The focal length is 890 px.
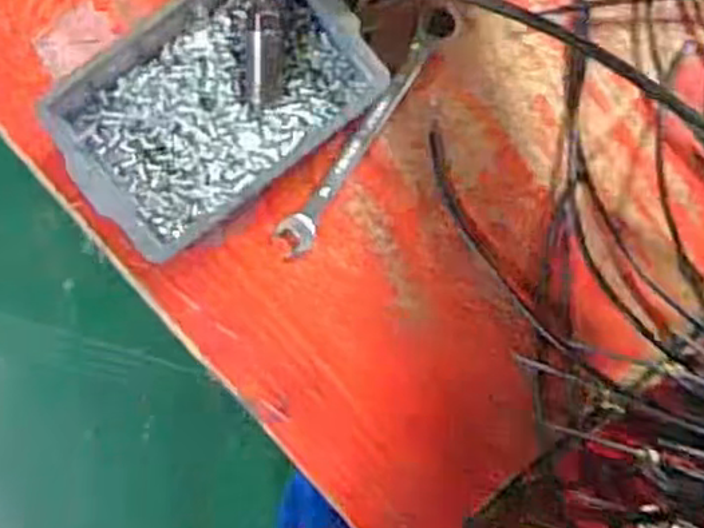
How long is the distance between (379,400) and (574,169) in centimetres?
16.2

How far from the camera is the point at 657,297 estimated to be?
0.469m

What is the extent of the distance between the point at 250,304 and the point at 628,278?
201mm

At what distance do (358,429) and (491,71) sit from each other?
0.205m

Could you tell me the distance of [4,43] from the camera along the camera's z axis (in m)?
0.464

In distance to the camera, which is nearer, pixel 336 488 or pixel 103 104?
pixel 103 104

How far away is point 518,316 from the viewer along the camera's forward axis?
47.2cm

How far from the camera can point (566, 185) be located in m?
0.470

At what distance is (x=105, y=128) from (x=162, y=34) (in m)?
0.055

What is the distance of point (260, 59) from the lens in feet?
1.411

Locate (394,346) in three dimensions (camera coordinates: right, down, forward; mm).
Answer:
(23, 44, 476)

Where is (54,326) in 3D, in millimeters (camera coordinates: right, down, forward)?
(-449, 94, 1340)

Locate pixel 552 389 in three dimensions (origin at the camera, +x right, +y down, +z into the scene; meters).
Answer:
(0.107, 0.067, 0.477)

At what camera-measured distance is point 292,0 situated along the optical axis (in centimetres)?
44.3

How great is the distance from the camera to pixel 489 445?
1.588 ft

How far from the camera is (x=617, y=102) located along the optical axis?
0.477 m

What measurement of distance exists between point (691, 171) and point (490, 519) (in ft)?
0.711

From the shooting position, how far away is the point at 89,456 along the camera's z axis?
1.342 m

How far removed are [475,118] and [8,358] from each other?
1.058 metres
